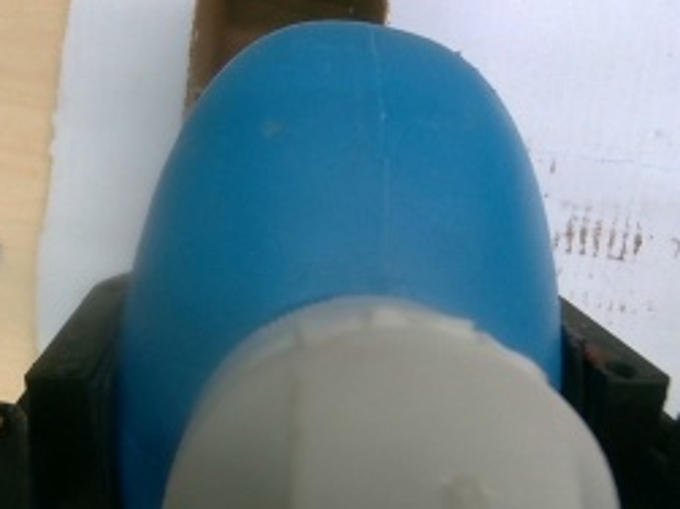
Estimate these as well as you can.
| the point at [575, 274] z-depth | 514 mm |
| closer to viewer the point at [9, 258] vs the point at [377, 14] | the point at [377, 14] |
| the point at [123, 55] depth value | 460 mm |
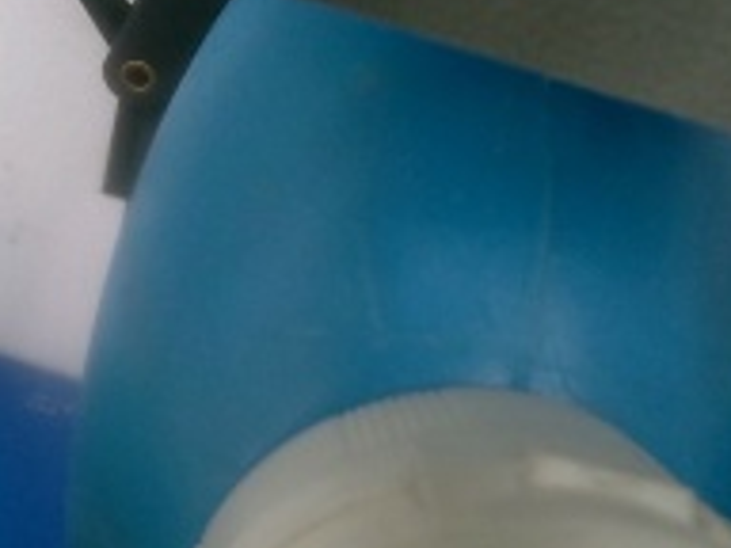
| the point at [614, 135] z-depth | 65 mm |
| closer to viewer the point at [211, 317] vs the point at [81, 249] | the point at [211, 317] |
| the point at [512, 260] depth value | 62 mm |
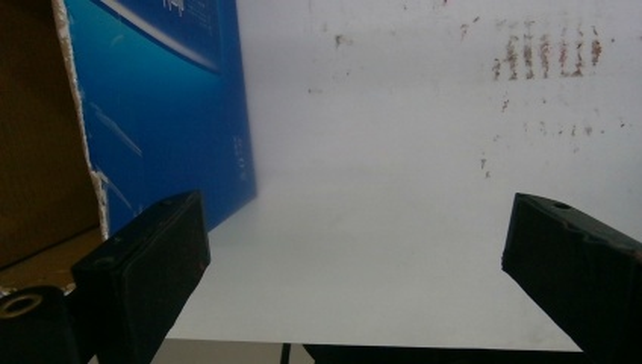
| the point at [230, 349] z-depth | 312 mm |
| closer to viewer the point at [305, 342] vs the point at [144, 55] | the point at [144, 55] |
| the point at [618, 282] depth value | 62 mm |
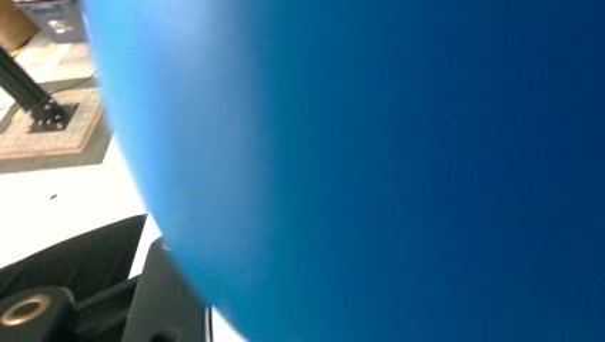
| the point at [196, 312] z-depth | 66 mm |
| closer to viewer the point at [59, 235] vs the point at [27, 138] | the point at [59, 235] |
| the point at [149, 327] depth value | 62 mm |
